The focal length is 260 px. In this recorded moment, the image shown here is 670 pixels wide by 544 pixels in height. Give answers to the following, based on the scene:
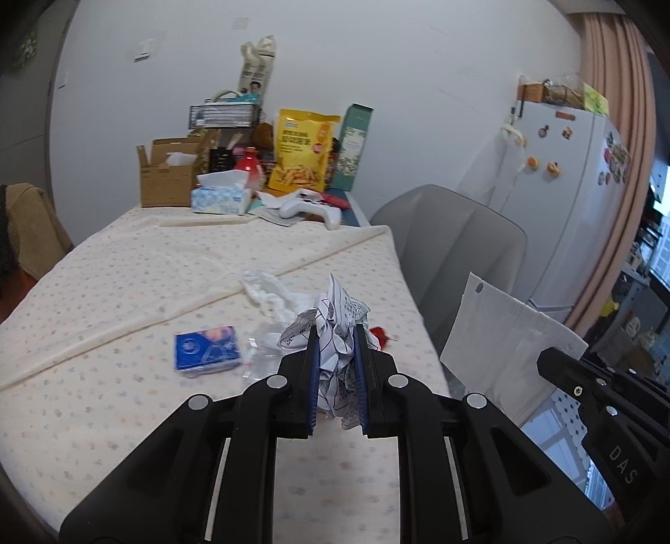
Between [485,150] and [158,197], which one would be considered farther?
[485,150]

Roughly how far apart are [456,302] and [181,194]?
77.5 centimetres

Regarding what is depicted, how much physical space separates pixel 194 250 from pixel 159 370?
0.831 feet

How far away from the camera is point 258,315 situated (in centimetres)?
33.6

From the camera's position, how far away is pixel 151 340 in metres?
0.249

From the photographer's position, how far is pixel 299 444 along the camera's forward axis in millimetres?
198

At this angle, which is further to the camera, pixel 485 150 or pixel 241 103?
pixel 485 150

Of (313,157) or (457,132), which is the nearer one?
(313,157)

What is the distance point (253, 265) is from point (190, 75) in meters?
0.987

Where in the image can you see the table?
[105,260]

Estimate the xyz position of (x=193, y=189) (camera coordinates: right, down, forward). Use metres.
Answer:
(-0.374, -0.208, 0.586)

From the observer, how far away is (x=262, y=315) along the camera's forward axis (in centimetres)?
33.7

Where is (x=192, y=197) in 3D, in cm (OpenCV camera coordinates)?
(-34.6, -17.3, 54.4)

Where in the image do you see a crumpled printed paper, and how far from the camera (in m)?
(335, 327), 0.112 m

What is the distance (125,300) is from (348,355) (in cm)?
35.7

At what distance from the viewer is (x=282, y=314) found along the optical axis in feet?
1.077

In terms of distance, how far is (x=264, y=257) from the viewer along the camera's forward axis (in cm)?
45.1

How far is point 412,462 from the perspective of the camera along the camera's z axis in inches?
1.80

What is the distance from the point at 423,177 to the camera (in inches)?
42.82
